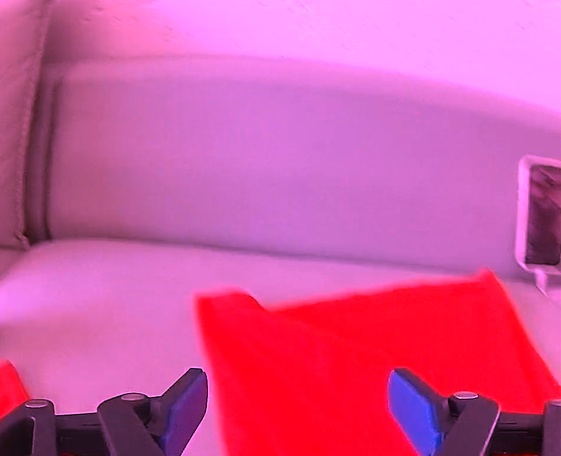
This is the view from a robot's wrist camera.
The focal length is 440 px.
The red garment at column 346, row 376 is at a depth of 42.0 cm.
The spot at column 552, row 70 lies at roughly 61.7 cm from the camera.
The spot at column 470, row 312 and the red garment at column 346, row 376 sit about 19.5 cm from each other.
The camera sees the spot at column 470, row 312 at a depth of 50.3 cm.
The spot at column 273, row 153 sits 62.3 cm from the camera.
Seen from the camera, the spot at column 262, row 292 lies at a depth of 53.7 cm.
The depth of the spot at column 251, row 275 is 56.7 cm.
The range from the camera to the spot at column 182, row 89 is 62.9 cm.
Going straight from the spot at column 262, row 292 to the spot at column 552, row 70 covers 60.8 cm.
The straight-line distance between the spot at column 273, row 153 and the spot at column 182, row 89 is 17.1 cm.
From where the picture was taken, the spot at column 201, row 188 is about 63.9 cm away.
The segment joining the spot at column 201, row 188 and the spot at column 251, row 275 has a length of 16.0 cm.
